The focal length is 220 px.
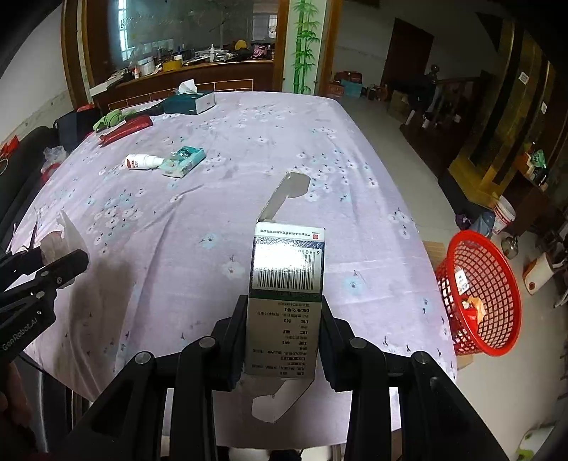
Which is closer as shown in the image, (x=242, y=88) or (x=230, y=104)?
(x=230, y=104)

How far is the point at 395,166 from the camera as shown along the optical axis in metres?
1.84

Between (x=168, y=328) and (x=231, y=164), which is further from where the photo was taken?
(x=231, y=164)

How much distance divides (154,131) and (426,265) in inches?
25.75

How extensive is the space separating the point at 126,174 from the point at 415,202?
6.185 ft

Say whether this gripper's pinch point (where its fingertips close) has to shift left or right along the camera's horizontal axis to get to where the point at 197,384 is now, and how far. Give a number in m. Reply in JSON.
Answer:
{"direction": "left", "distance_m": 0.026}

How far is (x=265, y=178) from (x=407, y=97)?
358.1 centimetres

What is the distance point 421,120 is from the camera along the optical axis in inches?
91.65

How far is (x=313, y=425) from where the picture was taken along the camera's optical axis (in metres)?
0.14

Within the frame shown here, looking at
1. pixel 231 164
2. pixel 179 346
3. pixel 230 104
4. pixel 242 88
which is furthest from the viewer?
pixel 242 88

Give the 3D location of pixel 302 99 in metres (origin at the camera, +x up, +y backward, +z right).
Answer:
(0.495, -0.620, 0.078)

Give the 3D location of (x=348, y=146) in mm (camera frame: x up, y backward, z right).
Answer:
(212, -419, 146)

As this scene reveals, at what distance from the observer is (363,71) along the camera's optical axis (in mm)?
3136

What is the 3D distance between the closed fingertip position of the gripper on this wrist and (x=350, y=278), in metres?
0.13

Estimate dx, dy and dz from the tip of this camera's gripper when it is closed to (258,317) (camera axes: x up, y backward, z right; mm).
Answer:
(4, 35, -11)

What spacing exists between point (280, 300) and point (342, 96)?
14.366 ft

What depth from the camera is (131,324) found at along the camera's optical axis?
0.599ft

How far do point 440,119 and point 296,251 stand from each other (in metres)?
3.62

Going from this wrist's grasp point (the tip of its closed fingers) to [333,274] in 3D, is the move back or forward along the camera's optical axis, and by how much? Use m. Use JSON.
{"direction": "forward", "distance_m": 0.107}

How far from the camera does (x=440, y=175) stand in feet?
5.77

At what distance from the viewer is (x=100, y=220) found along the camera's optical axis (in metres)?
0.27

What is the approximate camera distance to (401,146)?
2159 mm

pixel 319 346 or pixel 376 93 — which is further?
pixel 376 93

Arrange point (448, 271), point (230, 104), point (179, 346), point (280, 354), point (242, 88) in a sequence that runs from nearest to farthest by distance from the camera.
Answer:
point (280, 354) < point (179, 346) < point (448, 271) < point (230, 104) < point (242, 88)

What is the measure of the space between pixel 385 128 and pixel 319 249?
3.21 meters

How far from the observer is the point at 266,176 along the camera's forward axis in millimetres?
336

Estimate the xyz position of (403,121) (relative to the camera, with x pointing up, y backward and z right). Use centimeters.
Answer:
(198.9, -267.4, 198.2)
